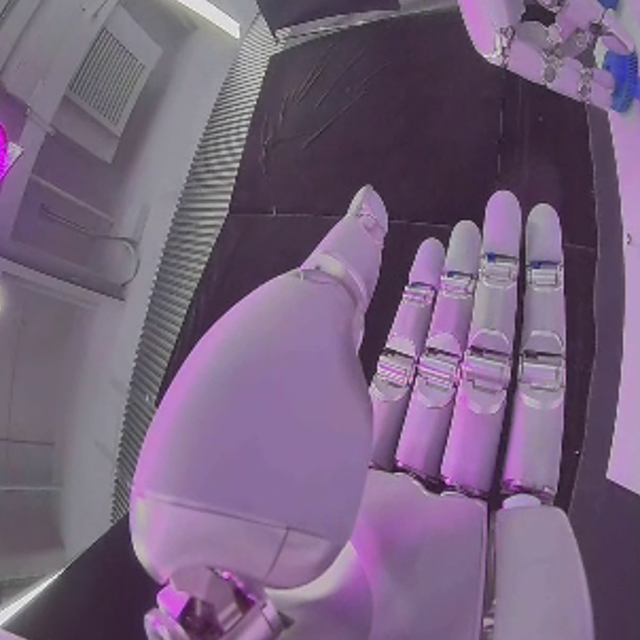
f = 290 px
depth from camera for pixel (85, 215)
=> Looking through the camera, pixel (85, 215) is about 63.7 in away.
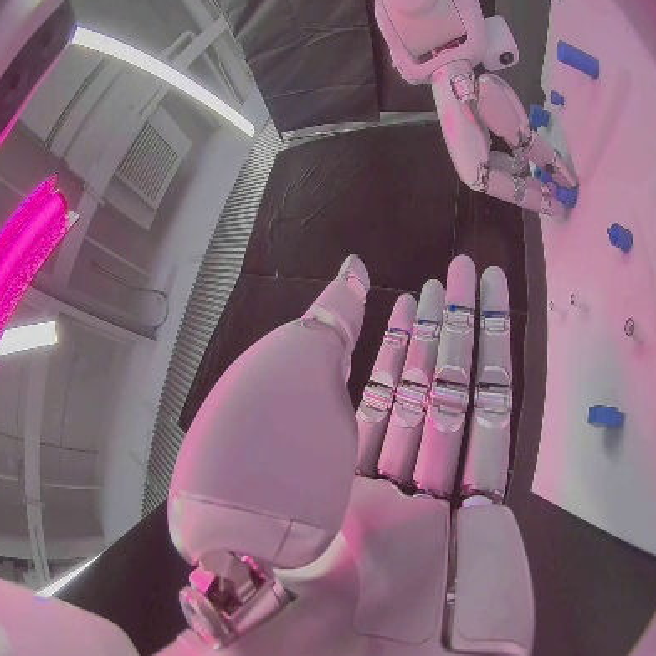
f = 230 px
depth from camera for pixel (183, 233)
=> Looking through the camera, pixel (183, 233) is about 63.5 in away.
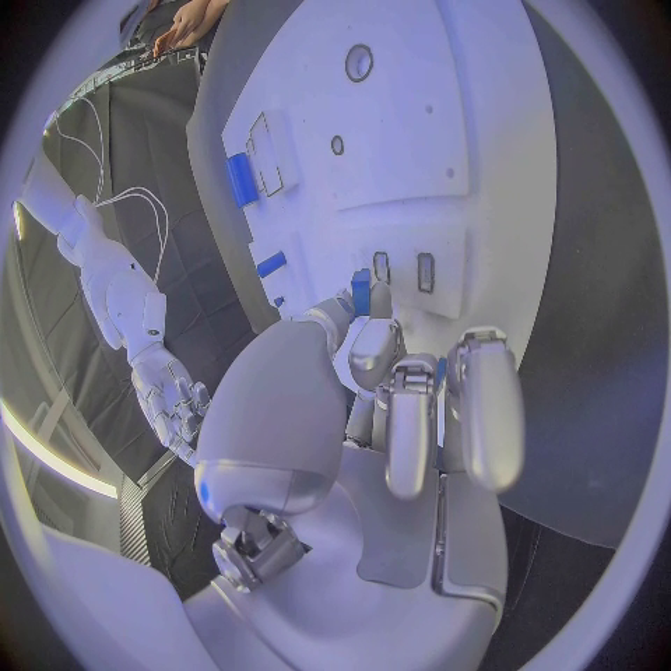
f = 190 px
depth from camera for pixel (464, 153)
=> Looking through the camera, pixel (464, 153) is about 2.6 in away.
